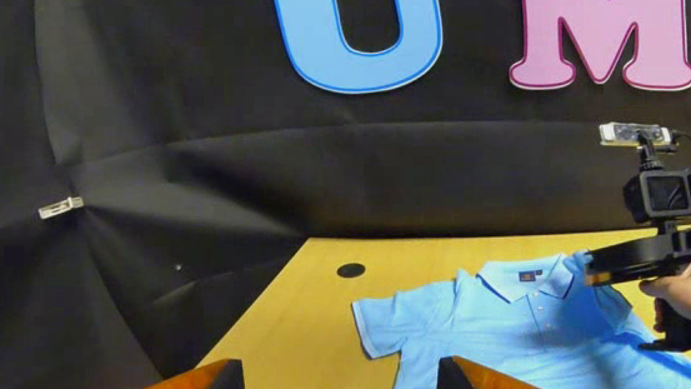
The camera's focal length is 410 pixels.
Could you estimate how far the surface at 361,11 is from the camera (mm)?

approximately 589 mm

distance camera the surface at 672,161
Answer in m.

approximately 0.568 m

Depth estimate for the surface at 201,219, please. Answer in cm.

approximately 80.0 cm

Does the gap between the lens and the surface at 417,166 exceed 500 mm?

yep

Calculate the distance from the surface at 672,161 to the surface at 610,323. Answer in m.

approximately 0.388 m

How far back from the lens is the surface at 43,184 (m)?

approximately 0.596 m

